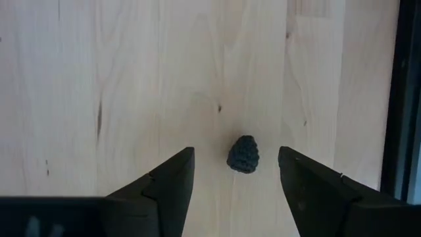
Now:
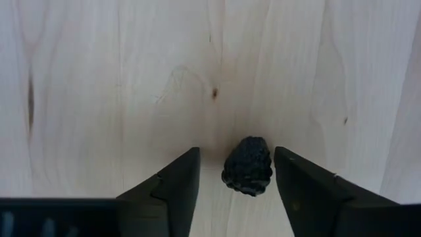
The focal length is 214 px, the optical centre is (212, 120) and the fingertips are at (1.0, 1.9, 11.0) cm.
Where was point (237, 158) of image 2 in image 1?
[236, 150]
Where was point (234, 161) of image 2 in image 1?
[234, 152]
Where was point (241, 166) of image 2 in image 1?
[239, 155]
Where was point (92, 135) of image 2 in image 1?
[138, 139]
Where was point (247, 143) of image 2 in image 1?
[242, 140]
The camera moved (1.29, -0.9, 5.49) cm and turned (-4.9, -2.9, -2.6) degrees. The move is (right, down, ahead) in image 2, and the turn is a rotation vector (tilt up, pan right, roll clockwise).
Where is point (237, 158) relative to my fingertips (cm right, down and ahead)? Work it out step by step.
Same point in image 1: (236, 150)
Lens distortion: small
Without the rotation = (236, 150) rotated by (4.9, 2.9, 2.6) degrees = (246, 133)
Parallax in y = 133 − 158 = -25 px
Pixels from centre = 133 − 120 = 13 px
Depth = (focal length × move down − pixels from centre × move ahead) ÷ parallax = (214 × (-0.9) − 13 × 5.49) ÷ (-25) = (-192.6 − 71.37) ÷ (-25) = -263.97 ÷ (-25) = 10.6 cm
Right of the camera = (x − centre x) × depth ÷ focal length = (237 − 212) × 10.6 ÷ 214 = 1.2 cm
Down from the camera = (y − centre y) × depth ÷ focal length = (158 − 120) × 10.6 ÷ 214 = 1.9 cm
From the fingertips = (right, down, depth) − fingertips = (1.2, 1.9, 10.6) − (1.0, 1.9, 11.0) = (0.2, 0.0, -0.4) cm
Would closing now pinch that exact spot? yes
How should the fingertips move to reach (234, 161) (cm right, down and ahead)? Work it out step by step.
Same point in image 1: (234, 152)
Lens distortion: small
Without the rotation = (234, 152) rotated by (4.9, 2.9, 2.6) degrees = (244, 135)
Parallax in y = 135 − 161 = -26 px
Pixels from centre = 135 − 120 = 15 px
Depth = (focal length × move down − pixels from centre × move ahead) ÷ parallax = (214 × (-0.9) − 15 × 5.49) ÷ (-26) = (-192.6 − 82.35) ÷ (-26) = -274.95 ÷ (-26) = 10.6 cm
Right of the camera = (x − centre x) × depth ÷ focal length = (234 − 212) × 10.6 ÷ 214 = 1.1 cm
Down from the camera = (y − centre y) × depth ÷ focal length = (161 − 120) × 10.6 ÷ 214 = 2.0 cm
From the fingertips = (right, down, depth) − fingertips = (1.1, 2.0, 10.6) − (1.0, 1.9, 11.0) = (0.1, 0.1, -0.4) cm
Would closing now pinch that exact spot? yes
